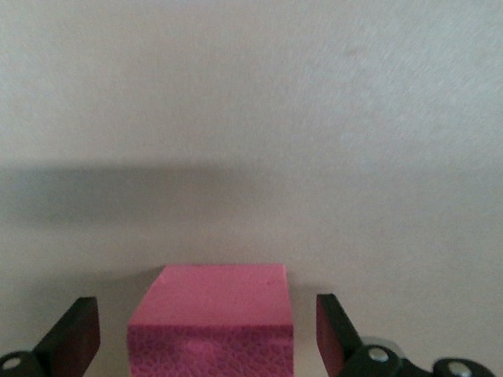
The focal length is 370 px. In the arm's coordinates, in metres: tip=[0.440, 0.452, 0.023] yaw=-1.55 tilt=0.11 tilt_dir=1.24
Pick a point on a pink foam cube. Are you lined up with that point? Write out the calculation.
Pink foam cube: at (213, 330)
Where the gripper would land: (208, 299)
Offset right in the image ≈ 0.008 m
Offset up in the image ≈ 0.006 m, after correcting for the viewing angle (in raw pixels, the point is below the landing spot)
Image right, in the arm's axes = (cos(yaw), sin(yaw)) = (cos(-1.55), sin(-1.55)) = (0.021, -1.000)
Image up, in the arm's axes = (-sin(yaw), cos(yaw)) = (1.000, 0.021)
Move = offset right × image right + offset up × image up = 0.008 × (0.021, -1.000) + 0.006 × (1.000, 0.021) = (0.006, -0.008) m
New position = tip + move = (0.440, 0.452) + (0.006, -0.008) = (0.446, 0.444) m
Distance to move = √(0.006² + (-0.008)²) = 0.010 m
Lined up (within 0.02 m)? 0.010 < 0.02, so yes
